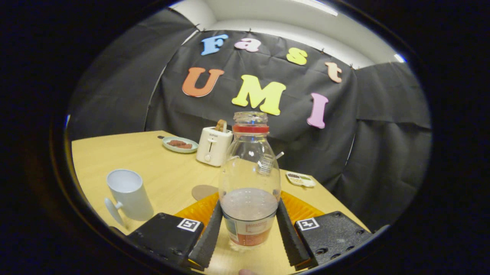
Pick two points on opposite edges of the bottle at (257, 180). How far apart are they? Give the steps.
Actual span: about 5.5 cm
Endpoints: (219, 180), (280, 180)
Span in pixels = 280 - 219 = 61 px
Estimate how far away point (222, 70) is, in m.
0.832
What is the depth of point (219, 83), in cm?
83.3
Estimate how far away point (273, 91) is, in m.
0.815
